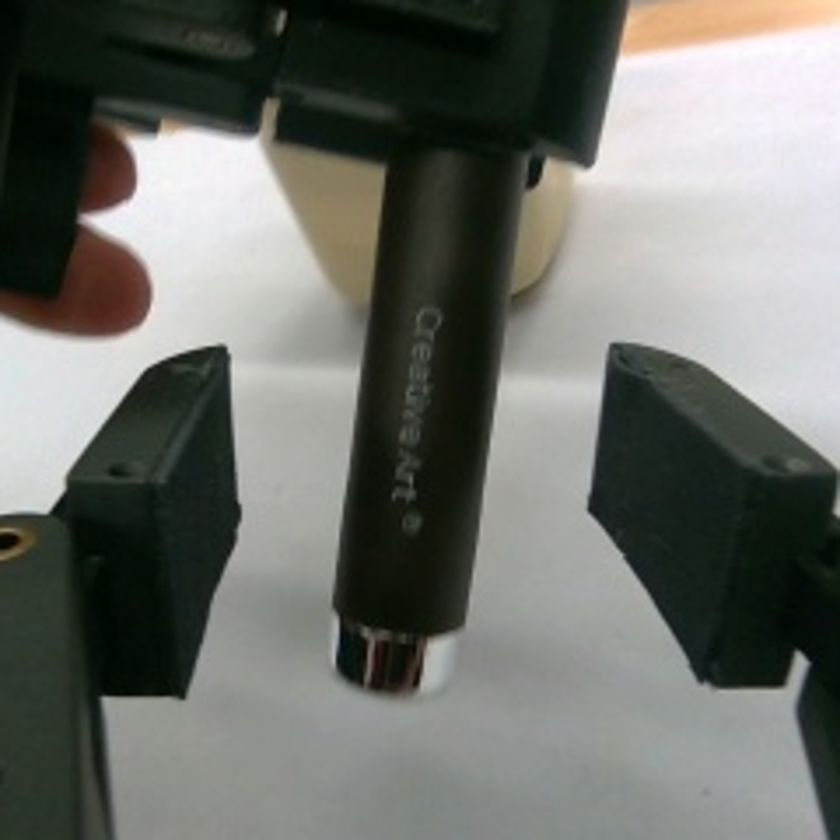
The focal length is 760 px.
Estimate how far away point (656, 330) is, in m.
0.227
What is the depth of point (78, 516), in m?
0.075
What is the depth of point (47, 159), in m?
0.110
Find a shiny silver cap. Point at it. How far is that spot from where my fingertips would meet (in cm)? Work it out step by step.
Where the fingertips would meet: at (422, 464), depth ≈ 11.2 cm
Shiny silver cap: at (397, 663), depth ≈ 9.8 cm
Forward = object depth − fingertip depth = 9.8 − 11.2 = -1.4 cm
Right of the fingertips ≈ -0.4 cm
Down from the fingertips ≈ 2.5 cm
Total distance = √(forward² + right² + down²) = √((-1.4)² + (-0.4)² + 2.5²) = 2.9 cm
